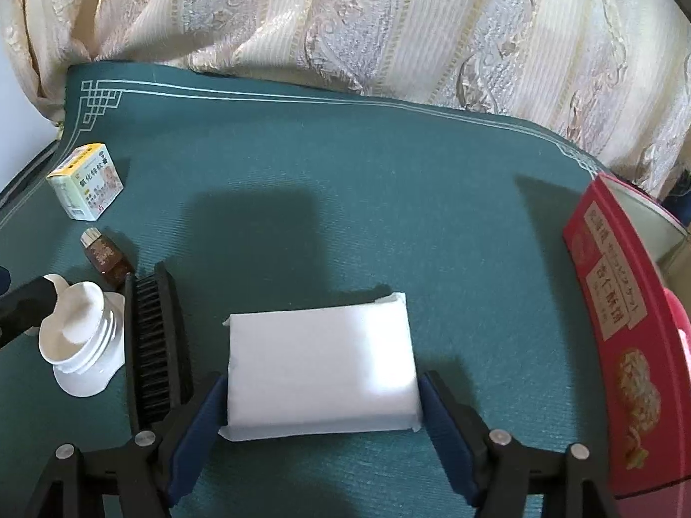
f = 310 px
Please, the length of the white tissue pack at pixel [337, 369]? Answer in mm.
70
camera to the white tissue pack at pixel [337, 369] distance pls
Answer in mm.
108
